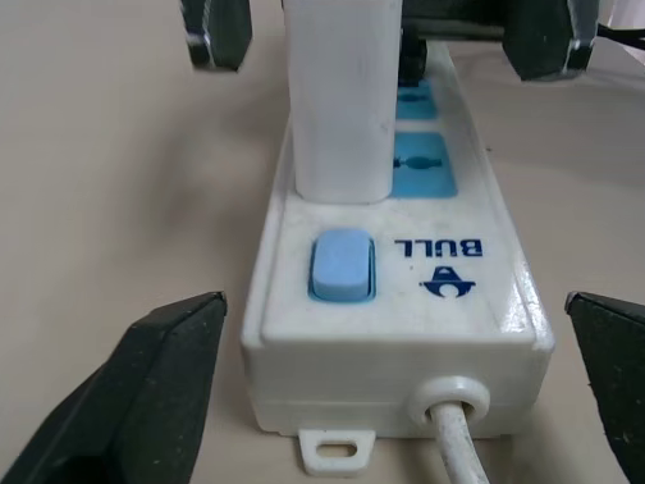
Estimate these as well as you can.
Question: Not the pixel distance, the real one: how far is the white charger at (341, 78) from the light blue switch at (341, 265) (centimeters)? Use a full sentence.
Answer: The straight-line distance between the white charger at (341, 78) and the light blue switch at (341, 265) is 3.8 centimeters.

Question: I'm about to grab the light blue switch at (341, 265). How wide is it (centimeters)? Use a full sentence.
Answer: Width-wise, the light blue switch at (341, 265) comes in at 1.4 centimeters.

